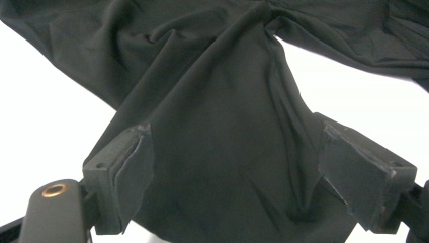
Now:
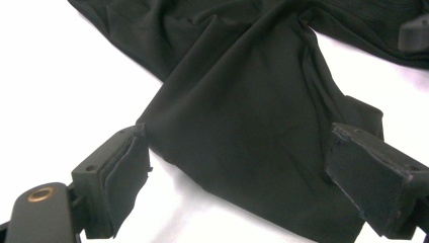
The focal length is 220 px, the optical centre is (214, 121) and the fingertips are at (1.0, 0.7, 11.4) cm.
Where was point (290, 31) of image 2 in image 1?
[256, 44]
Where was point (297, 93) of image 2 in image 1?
[264, 114]
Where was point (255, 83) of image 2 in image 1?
[217, 107]
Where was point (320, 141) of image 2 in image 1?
[289, 171]
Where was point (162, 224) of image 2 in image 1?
out of view
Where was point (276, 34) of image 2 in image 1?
[241, 48]
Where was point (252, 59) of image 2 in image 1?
[214, 79]
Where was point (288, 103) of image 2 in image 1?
[254, 127]
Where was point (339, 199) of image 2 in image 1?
[311, 233]
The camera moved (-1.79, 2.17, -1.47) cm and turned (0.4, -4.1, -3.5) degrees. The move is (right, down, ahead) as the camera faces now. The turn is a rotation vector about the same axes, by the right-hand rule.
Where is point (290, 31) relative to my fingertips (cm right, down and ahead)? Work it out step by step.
In image 1: (256, 44)
Lens distortion: small
Corrected for the turn = (256, 44) rotated by (-0.4, 4.1, 3.5) degrees = (277, 48)
Disparity in y = 48 - 31 = 17 px
Pixels from centre = 48 - 121 = -73 px
Depth = (focal length * move down - pixels from centre * move ahead) / disparity = (220 * 2.17 - (-73) * (-1.47)) / 17 = (477.4 - 107.31) / 17 = 370.09 / 17 = 21.8 cm
Right of the camera = (x - centre x) * depth / focal length = (290 - 214) * 21.8 / 220 = 7.5 cm
Down from the camera = (y - centre y) * depth / focal length = (31 - 121) * 21.8 / 220 = -8.9 cm
From the fingertips = (right, down, depth) - fingertips = (7.5, -8.9, 21.8) - (1.0, 0.7, 11.4) = (6.5, -9.6, 10.4) cm
Would closing now pinch that exact spot? no
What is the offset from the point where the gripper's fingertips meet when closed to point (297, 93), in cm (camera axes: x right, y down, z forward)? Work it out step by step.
In image 1: (264, 114)
Lens distortion: small
Corrected for the turn = (264, 114) rotated by (-0.4, 4.1, 3.5) degrees = (281, 119)
Disparity in y = 119 - 93 = 26 px
Pixels from centre = 119 - 121 = -2 px
Depth = (focal length * move down - pixels from centre * move ahead) / disparity = (220 * 2.17 - (-2) * (-1.47)) / 26 = (477.4 - 2.94) / 26 = 474.46 / 26 = 18.2 cm
Right of the camera = (x - centre x) * depth / focal length = (297 - 214) * 18.2 / 220 = 6.9 cm
Down from the camera = (y - centre y) * depth / focal length = (93 - 121) * 18.2 / 220 = -2.3 cm
From the fingertips = (right, down, depth) - fingertips = (6.9, -2.3, 18.2) - (1.0, 0.7, 11.4) = (5.9, -3.0, 6.8) cm
Would closing now pinch that exact spot? no
